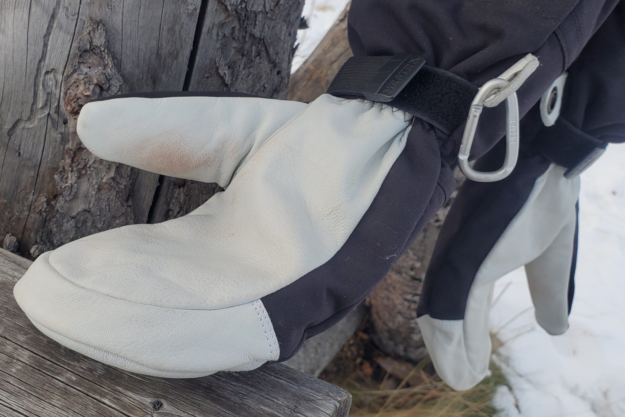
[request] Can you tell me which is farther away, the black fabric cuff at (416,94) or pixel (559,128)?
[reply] pixel (559,128)
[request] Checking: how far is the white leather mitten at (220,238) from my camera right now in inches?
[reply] 11.6
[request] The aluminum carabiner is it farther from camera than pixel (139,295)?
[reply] yep
